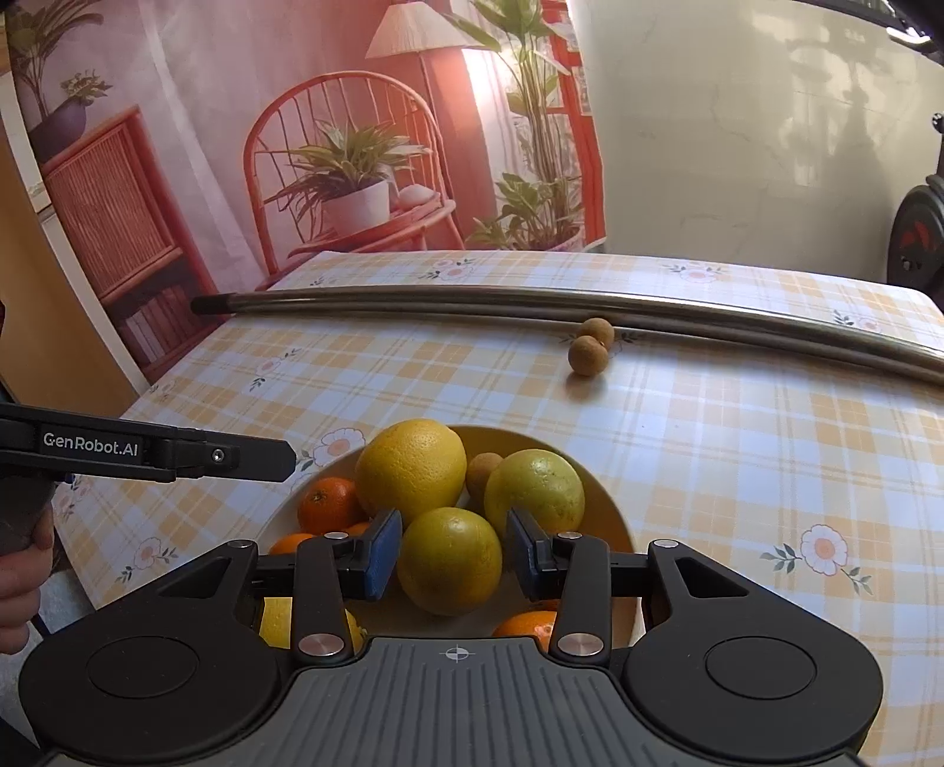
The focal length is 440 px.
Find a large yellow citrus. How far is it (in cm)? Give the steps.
Pixel: (410, 469)
Opposite edges: (356, 495), (464, 447)
Span in the image = √((464 − 356)² + (495 − 447)²) = 118 px
Actual span ≈ 5.9 cm
Distance = focal length × actual span ÷ span in the image = 440 × 5.9 ÷ 118 = 22.0 cm
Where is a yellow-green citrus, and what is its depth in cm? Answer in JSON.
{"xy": [452, 561], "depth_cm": 16.6}
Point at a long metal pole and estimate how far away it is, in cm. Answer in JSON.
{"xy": [531, 298], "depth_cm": 34.9}
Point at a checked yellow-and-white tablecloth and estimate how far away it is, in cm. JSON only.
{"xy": [738, 472], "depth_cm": 20.7}
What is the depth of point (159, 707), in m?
0.037
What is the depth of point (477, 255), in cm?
51.5
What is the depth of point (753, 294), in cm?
32.8
